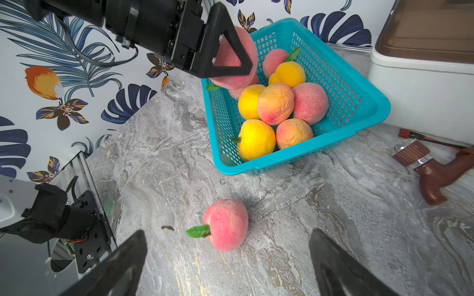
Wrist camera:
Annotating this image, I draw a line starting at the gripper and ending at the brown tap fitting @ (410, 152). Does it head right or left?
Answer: Right.
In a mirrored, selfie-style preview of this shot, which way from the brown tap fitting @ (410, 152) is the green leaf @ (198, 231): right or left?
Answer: Right.
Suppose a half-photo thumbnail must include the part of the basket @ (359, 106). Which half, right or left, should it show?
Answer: Right.
